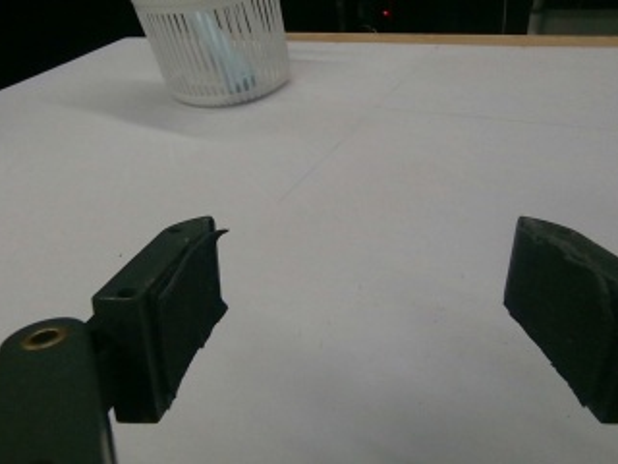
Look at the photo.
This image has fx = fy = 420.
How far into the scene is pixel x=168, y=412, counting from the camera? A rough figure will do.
Estimated at 16 centimeters.

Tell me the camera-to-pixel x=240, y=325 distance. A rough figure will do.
Depth: 19 centimeters.

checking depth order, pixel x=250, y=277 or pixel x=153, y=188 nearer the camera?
Pixel x=250, y=277 is closer.

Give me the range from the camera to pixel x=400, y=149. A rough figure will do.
Estimated at 27 centimeters.

